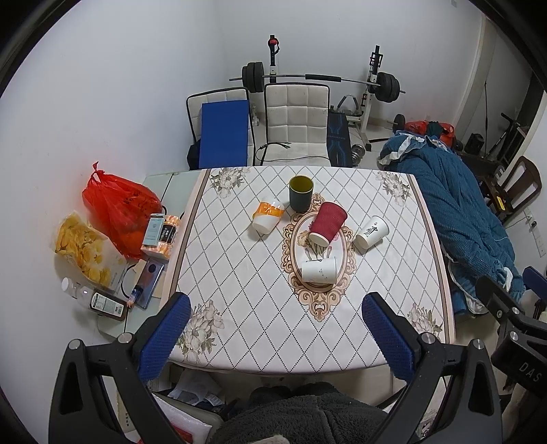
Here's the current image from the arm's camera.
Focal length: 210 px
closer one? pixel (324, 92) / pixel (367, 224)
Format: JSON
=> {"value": "pixel (367, 224)"}
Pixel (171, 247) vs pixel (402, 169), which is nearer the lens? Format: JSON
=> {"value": "pixel (171, 247)"}
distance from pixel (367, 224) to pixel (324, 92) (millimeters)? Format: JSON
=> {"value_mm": 941}
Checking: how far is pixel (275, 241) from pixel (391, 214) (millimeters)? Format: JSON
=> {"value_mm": 412}
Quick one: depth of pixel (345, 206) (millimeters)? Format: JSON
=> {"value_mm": 665}
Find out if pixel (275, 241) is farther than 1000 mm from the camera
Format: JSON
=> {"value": false}
